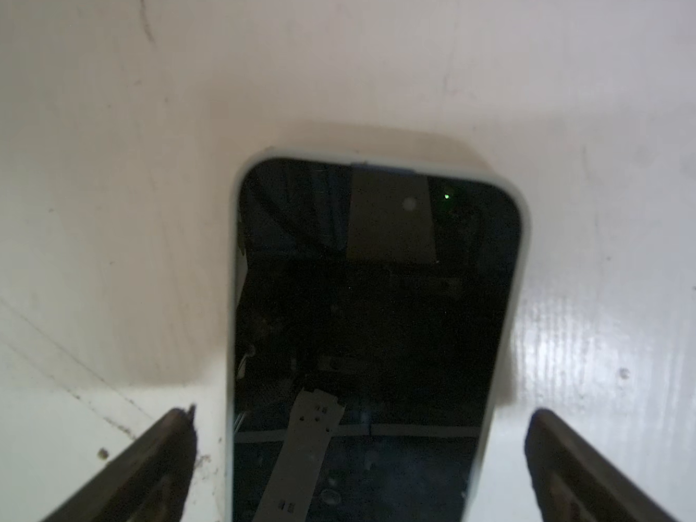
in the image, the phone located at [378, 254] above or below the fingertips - above
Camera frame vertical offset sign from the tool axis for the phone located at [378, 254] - up
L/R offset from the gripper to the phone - 0.4 cm right
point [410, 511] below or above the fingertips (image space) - below
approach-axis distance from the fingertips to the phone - 1.7 cm
